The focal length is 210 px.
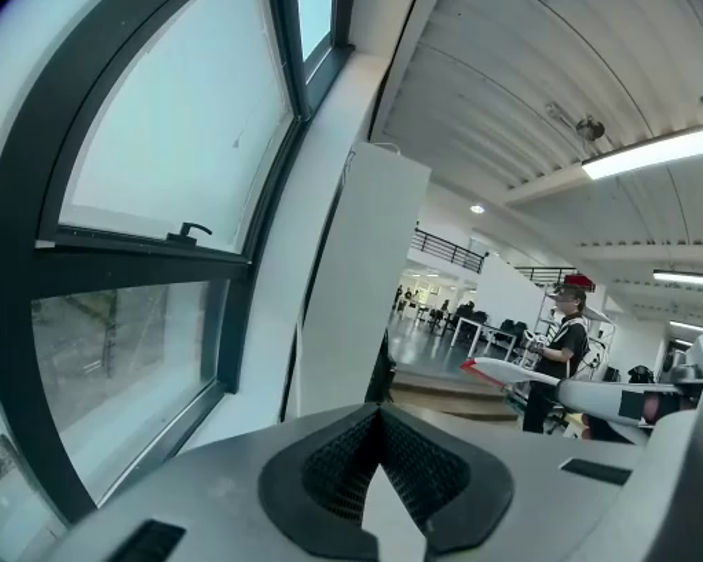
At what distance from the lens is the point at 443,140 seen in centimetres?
201.7

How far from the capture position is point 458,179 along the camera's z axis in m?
2.33

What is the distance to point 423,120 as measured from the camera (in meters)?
1.83

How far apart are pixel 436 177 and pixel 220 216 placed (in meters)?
2.44

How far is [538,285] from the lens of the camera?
3.71m

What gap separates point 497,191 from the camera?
2.34 metres

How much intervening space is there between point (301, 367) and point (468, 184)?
9.053ft

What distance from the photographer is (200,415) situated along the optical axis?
705mm

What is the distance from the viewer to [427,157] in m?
2.32

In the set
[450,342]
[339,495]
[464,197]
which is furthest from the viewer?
[450,342]

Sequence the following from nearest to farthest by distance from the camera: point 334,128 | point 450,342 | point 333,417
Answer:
point 333,417, point 334,128, point 450,342

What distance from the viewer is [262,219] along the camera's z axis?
36.98 inches

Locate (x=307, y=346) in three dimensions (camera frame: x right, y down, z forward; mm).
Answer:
(-227, 330, 1016)

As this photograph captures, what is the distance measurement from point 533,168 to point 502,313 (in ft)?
10.36

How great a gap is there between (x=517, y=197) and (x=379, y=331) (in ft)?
8.47

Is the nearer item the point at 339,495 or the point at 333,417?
the point at 339,495

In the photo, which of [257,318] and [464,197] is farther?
[464,197]

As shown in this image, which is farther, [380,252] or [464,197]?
[464,197]

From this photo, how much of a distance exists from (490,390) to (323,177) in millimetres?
3201

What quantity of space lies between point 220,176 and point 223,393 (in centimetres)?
102.7

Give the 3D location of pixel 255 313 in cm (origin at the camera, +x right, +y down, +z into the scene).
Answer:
(-48.8, 15.9, 100.8)

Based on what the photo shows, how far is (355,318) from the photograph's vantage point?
102.7 centimetres

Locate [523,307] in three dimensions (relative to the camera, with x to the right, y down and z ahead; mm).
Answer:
(3819, 505, 3739)
